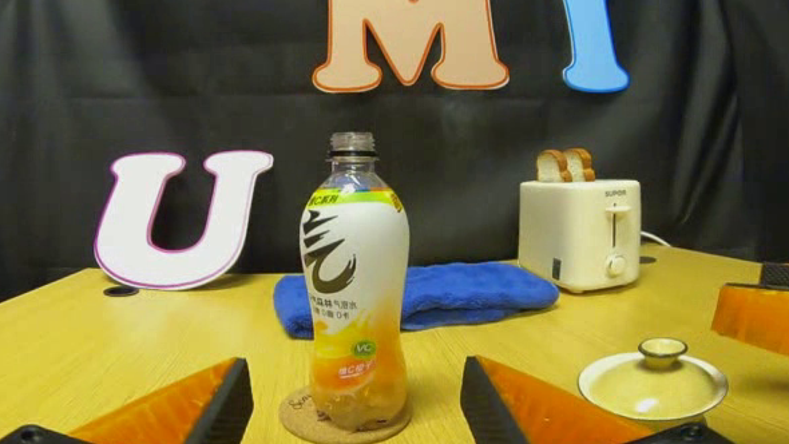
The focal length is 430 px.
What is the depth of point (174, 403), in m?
0.103
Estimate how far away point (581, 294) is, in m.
0.484
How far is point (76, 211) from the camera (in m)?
0.679
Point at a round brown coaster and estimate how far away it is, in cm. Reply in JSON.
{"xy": [297, 413], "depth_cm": 24.9}
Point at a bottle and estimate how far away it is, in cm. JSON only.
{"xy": [356, 215], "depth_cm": 21.4}
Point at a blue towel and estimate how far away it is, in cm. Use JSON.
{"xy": [463, 293], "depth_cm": 43.7}
